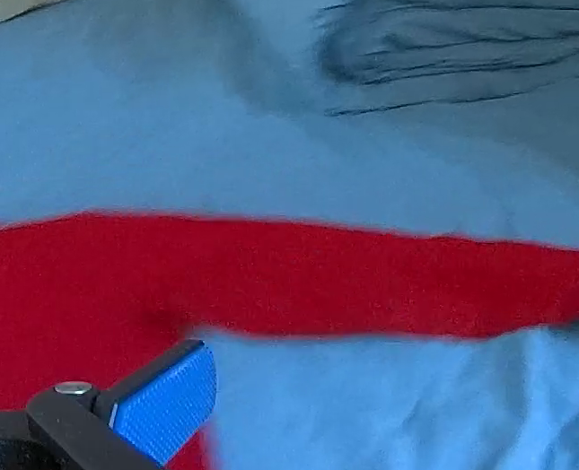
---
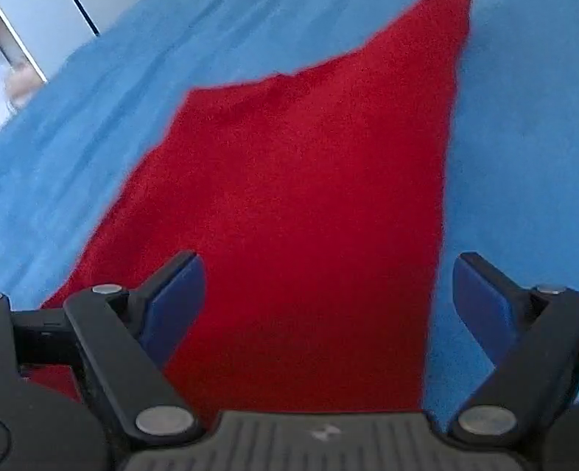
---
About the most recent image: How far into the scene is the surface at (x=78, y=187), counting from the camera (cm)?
43.8

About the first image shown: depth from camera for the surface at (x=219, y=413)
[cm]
46.4

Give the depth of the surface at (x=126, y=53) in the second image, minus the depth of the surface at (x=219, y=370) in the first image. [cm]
20.3

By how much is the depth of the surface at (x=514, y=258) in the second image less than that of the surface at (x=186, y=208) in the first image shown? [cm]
47.9

